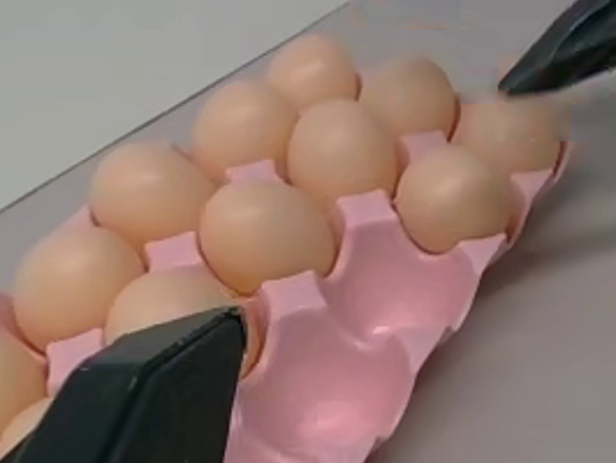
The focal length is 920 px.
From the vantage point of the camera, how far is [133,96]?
0.443m

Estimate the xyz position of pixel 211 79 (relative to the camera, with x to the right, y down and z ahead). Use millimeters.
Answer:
(-44, -71, 450)

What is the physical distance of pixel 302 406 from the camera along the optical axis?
26.0 cm

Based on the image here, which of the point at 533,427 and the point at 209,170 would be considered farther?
the point at 209,170

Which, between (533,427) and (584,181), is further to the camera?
(584,181)

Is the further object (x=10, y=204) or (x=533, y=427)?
(x=10, y=204)

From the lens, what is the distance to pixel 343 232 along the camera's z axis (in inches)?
11.68

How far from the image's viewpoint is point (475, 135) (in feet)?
1.092

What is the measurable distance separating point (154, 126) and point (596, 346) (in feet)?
0.744

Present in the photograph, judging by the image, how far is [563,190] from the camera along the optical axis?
1.166 ft

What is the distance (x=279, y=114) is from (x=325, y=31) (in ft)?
0.498

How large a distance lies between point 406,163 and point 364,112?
0.023 meters

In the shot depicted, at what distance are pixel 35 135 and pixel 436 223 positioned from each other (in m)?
0.210

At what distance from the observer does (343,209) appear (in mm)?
302

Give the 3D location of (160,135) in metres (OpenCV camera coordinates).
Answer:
(-0.063, -0.042, 0.420)

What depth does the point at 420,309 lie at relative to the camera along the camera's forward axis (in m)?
0.283

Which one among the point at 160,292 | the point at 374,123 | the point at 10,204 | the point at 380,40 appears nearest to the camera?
the point at 160,292

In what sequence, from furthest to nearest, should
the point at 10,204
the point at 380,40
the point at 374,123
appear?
the point at 380,40
the point at 10,204
the point at 374,123

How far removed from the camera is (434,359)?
29.6cm

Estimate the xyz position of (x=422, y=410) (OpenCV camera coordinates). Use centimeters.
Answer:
(3.6, 5.6, 27.9)

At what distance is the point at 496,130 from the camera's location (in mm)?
331

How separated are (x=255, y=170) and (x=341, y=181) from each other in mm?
31

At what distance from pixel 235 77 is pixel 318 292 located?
0.676ft
